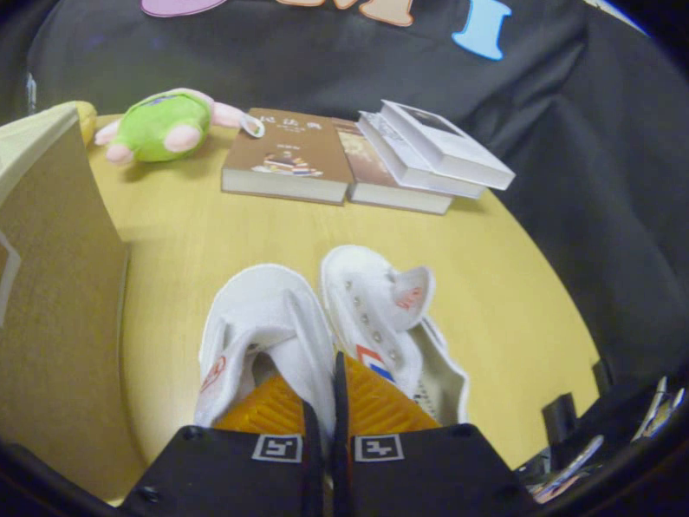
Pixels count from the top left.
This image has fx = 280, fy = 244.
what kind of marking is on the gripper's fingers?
each one has a small square black and white marker that looks like a code tag.

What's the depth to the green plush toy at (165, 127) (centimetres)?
25.9 cm or so.

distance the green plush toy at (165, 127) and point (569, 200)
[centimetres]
That's roughly 105.9 cm.

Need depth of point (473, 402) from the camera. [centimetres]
Estimated at 22.6 cm.

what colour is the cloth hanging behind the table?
black or very dark

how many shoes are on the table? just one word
two

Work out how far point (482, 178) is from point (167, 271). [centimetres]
Around 44.4 cm.

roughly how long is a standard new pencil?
about 19 cm

